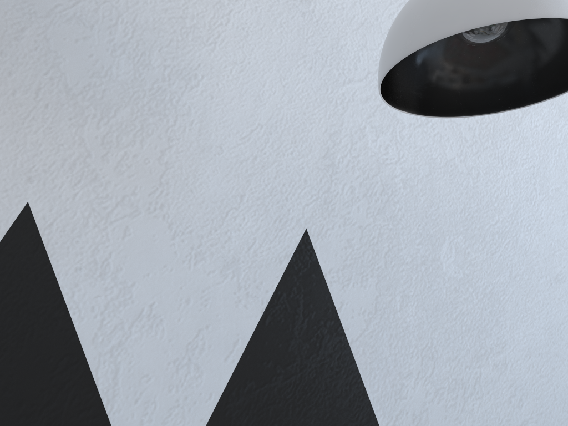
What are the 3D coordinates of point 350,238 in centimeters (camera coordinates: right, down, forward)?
(9, 3, 65)

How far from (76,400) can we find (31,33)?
40 cm

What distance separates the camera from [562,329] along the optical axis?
0.74 m

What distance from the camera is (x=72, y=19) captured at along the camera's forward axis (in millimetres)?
568

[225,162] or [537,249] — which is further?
[537,249]

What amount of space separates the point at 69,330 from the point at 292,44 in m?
0.45

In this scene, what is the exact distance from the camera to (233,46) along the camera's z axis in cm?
63

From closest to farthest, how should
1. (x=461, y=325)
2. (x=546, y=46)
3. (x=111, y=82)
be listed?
1. (x=546, y=46)
2. (x=111, y=82)
3. (x=461, y=325)

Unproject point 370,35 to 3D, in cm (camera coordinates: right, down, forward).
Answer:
(12, -26, 70)

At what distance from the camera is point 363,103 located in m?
0.68

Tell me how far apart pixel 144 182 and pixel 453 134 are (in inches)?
17.6

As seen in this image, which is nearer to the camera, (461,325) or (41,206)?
(41,206)

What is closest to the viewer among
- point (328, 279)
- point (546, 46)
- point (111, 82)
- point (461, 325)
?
point (546, 46)

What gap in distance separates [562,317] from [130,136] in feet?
2.20

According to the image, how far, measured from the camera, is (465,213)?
71cm

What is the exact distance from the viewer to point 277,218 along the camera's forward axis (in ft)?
2.02

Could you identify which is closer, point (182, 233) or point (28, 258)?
point (28, 258)

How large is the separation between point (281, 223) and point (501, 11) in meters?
0.34

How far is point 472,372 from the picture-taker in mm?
677

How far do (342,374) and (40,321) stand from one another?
0.35 m

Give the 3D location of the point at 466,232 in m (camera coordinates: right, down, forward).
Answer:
(0.26, 0.02, 0.71)

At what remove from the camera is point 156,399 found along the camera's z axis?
54 centimetres

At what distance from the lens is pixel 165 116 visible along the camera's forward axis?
0.59 meters
